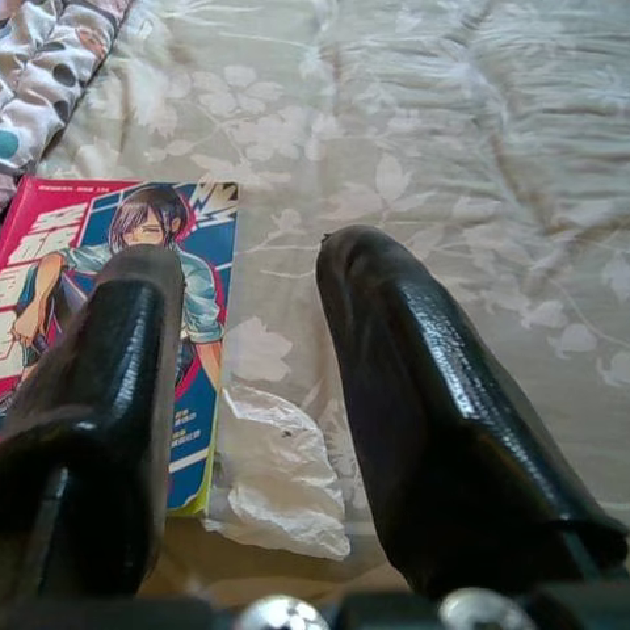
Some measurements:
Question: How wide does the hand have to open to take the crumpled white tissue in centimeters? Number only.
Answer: 5.6

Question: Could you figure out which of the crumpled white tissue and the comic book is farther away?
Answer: comic book

